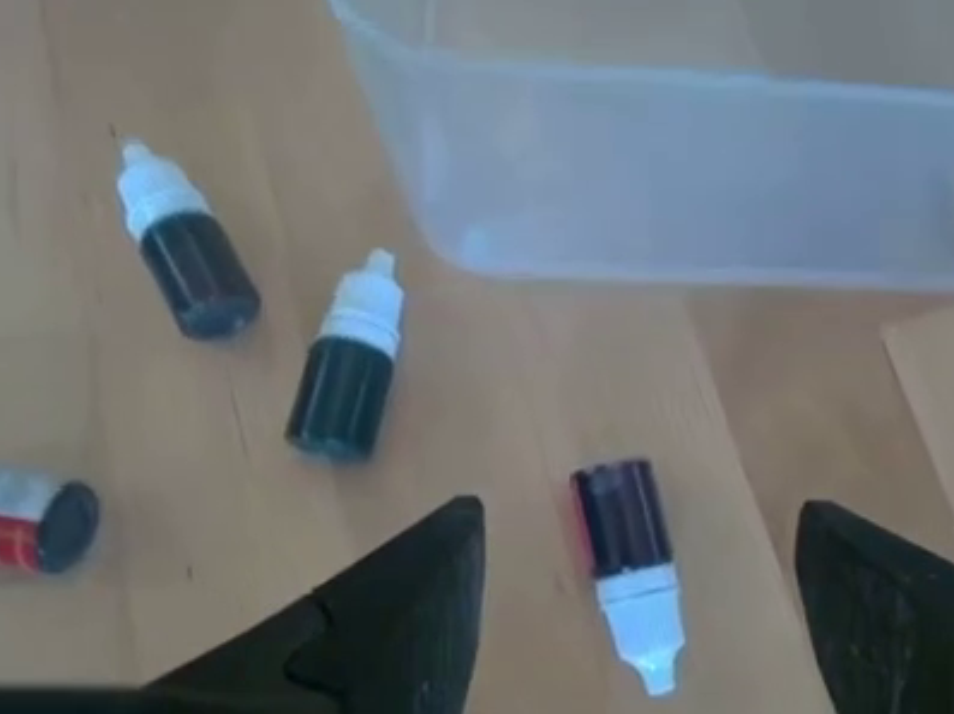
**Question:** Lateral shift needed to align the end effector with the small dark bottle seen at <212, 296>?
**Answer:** left 8.8 centimeters

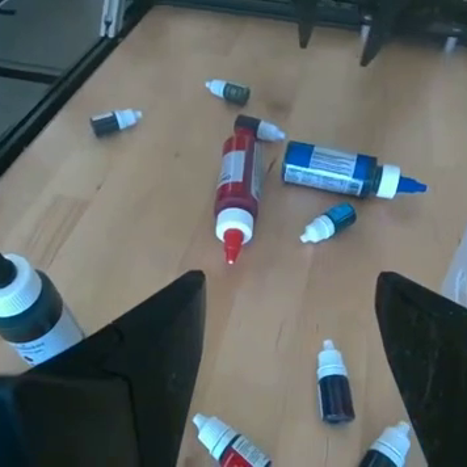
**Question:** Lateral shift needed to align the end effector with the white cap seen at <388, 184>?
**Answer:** right 9.9 centimeters

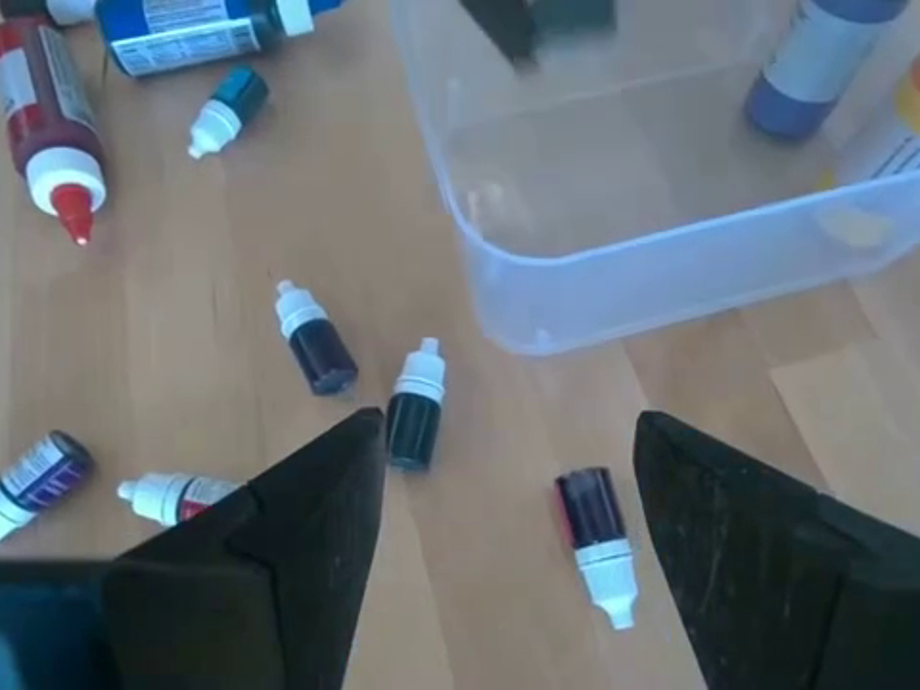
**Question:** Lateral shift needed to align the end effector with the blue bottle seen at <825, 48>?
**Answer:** right 13.1 centimeters

